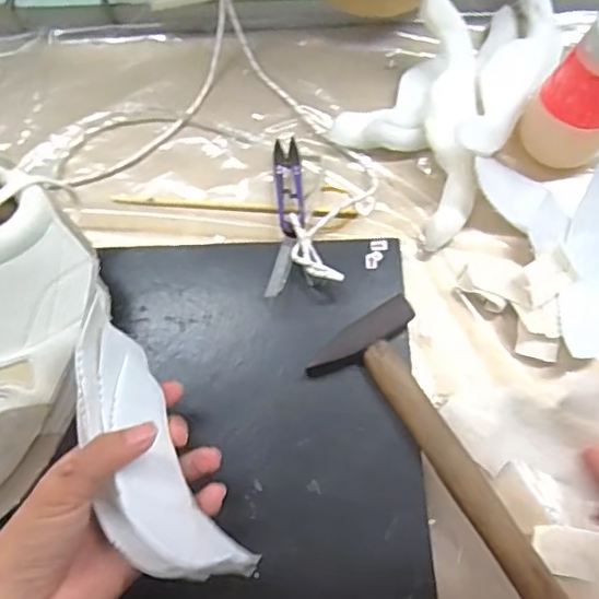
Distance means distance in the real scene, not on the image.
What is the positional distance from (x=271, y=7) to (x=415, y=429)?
1.196 ft

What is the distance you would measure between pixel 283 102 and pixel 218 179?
90 mm

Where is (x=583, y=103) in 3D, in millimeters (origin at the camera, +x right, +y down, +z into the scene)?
(196, -136, 429)

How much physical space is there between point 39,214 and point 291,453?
0.21 m

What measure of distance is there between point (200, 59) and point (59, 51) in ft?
0.40

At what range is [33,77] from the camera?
1.721 feet

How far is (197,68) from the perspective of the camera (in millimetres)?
531

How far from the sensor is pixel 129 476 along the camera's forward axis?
317mm

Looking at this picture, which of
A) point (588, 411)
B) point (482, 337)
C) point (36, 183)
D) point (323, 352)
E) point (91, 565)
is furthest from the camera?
point (482, 337)

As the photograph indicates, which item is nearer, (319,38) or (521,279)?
(521,279)

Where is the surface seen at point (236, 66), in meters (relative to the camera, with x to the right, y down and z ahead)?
(-0.053, -0.198, 0.525)

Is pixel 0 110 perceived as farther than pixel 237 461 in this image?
Yes

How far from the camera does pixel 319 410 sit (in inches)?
16.07

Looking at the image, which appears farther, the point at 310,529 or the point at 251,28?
the point at 251,28

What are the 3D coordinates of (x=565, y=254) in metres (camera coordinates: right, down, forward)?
(0.196, -0.033, 0.455)

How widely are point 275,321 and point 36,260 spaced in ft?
0.52

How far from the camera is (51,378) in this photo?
0.38m

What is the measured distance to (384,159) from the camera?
49.6cm

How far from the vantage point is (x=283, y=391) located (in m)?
0.41

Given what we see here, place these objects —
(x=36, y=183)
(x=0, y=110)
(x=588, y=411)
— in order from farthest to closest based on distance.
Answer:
(x=0, y=110)
(x=36, y=183)
(x=588, y=411)

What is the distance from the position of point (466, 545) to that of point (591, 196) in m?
0.26

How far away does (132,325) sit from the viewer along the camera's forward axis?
432 mm

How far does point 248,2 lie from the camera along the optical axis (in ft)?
1.68
